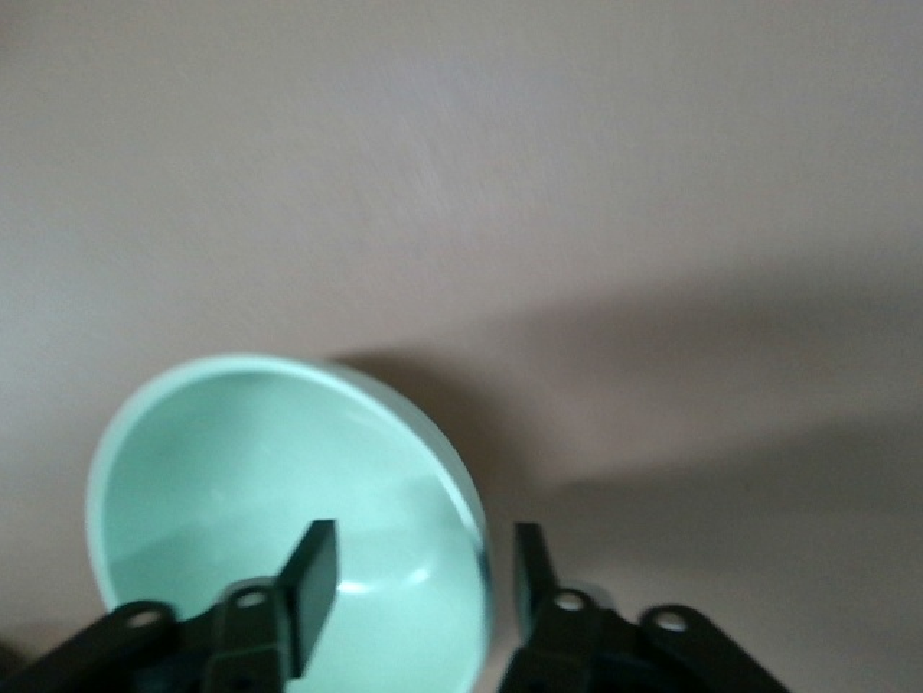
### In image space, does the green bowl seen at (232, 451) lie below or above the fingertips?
In the photo, the green bowl seen at (232, 451) is above the fingertips.

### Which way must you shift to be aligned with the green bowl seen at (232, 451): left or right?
I'd say left.

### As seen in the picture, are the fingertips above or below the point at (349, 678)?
The fingertips appear above the point at (349, 678) in the picture.

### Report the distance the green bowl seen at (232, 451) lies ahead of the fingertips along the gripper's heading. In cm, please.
4.1 cm forward.

